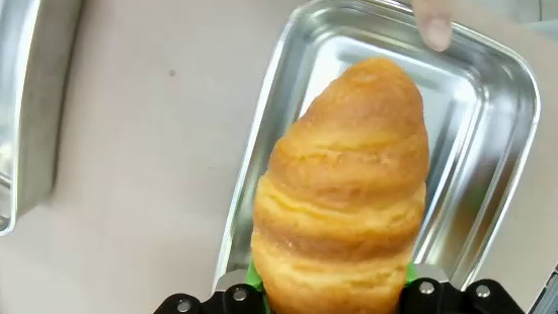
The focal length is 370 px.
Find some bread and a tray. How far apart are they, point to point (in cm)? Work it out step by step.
Bread: at (340, 200), depth ≈ 10.0 cm
Tray: at (16, 40), depth ≈ 20.2 cm
Gap across the image ≈ 24.8 cm
Depth gap = 20.2 - 10.0 = 10.2 cm
Straight-line distance = sqrt(gap across the image^2 + depth gap^2) = sqrt(24.8^2 + 10.2^2) = 26.8 cm
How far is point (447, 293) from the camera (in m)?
0.107
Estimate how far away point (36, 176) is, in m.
0.193
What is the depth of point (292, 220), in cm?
10.4
